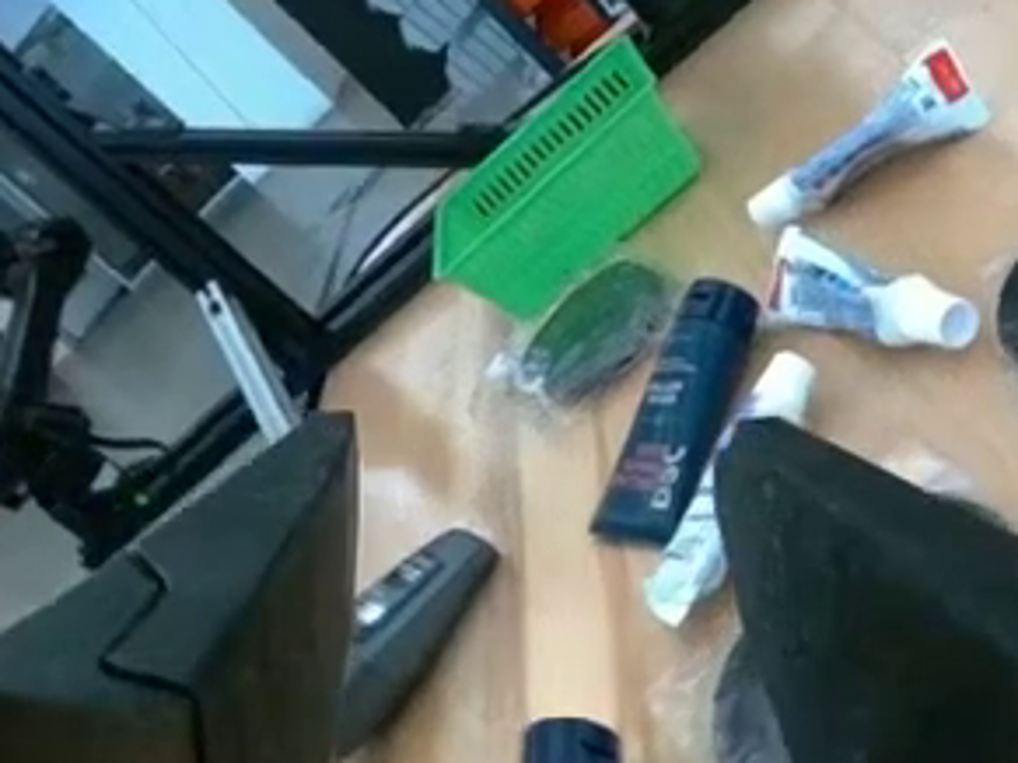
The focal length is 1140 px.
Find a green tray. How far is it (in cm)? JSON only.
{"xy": [596, 162], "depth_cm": 57.4}
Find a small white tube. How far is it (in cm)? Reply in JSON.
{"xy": [928, 110], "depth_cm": 42.5}
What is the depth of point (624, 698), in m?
0.352
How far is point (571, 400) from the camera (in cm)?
51.1
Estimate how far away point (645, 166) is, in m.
0.575
